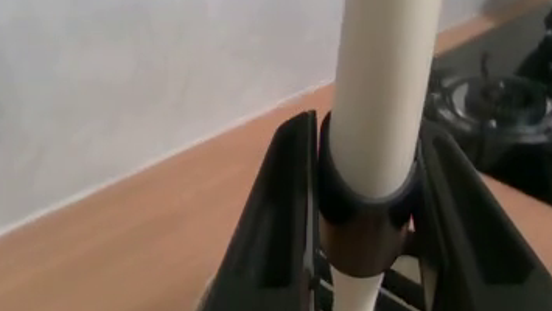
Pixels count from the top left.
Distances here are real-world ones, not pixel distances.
Point (x=513, y=134) lies at a distance from point (x=313, y=56) of about 0.340 m.
Point (x=122, y=50) and point (x=162, y=76) sit about 0.065 m from each other.
Comparing point (x=162, y=136) with point (x=195, y=230), the object at greater depth is point (x=162, y=136).
The estimated distance from point (x=195, y=230) to point (x=308, y=8) is 0.398 m.
The depth at point (x=513, y=134) is 0.602 m.
Between point (x=313, y=56) and point (x=122, y=50), the one that comes first in depth is point (x=122, y=50).
Relative to the camera, point (x=162, y=76) sits at a depth of 0.659 m.
